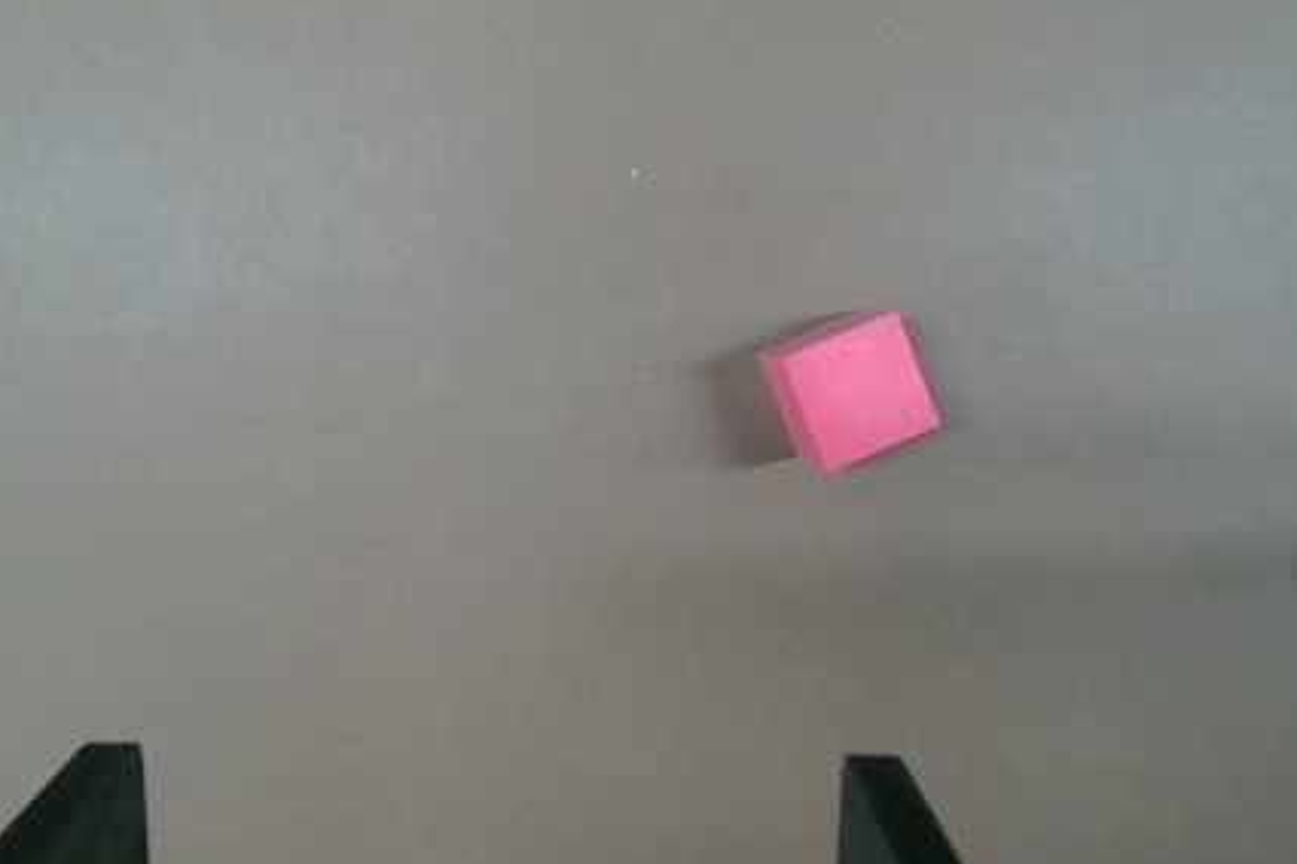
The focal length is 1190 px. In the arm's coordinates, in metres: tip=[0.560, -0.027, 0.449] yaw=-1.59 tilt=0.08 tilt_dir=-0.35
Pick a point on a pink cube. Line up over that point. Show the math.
Pink cube: at (846, 383)
Going straight down, the gripper lands at: (529, 480)
Error right in the image ≈ 0.151 m
Error up in the image ≈ 0.049 m
Image right, in the arm's axes = (cos(yaw), sin(yaw)) = (cos(-1.59), sin(-1.59)) = (-0.019, -1.000)
Image up, in the arm's axes = (-sin(yaw), cos(yaw)) = (1.000, -0.019)
Move = error right · image right + error up · image up = 0.151 · (-0.019, -1.000) + 0.049 · (1.000, -0.019) = (0.046, -0.152) m
Goal = tip + move = (0.560, -0.027) + (0.046, -0.152) = (0.606, -0.179) m
Length of the move = √(0.046² + (-0.152)²) = 0.159 m
Already lined up (within 0.02 m)? 0.159 ≥ 0.02, so no
